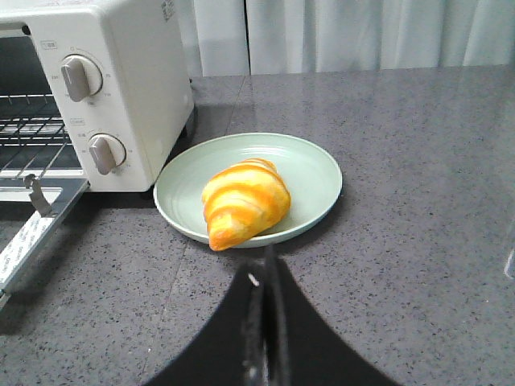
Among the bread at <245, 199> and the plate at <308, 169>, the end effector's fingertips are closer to the bread.
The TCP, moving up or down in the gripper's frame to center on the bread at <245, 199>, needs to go 0.060 m down.
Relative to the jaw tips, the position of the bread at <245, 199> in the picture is higher.
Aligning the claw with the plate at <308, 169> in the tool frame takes 0.056 m to the right and 0.072 m down.
